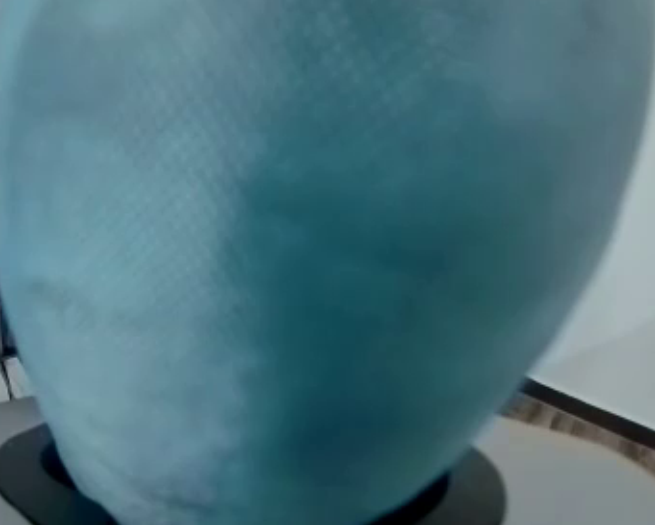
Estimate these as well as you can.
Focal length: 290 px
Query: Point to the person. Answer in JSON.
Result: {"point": null}
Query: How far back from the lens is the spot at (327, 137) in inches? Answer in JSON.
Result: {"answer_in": 2.6}
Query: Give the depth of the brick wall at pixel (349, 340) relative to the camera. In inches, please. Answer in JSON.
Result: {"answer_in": null}
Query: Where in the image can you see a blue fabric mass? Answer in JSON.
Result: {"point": [308, 137]}
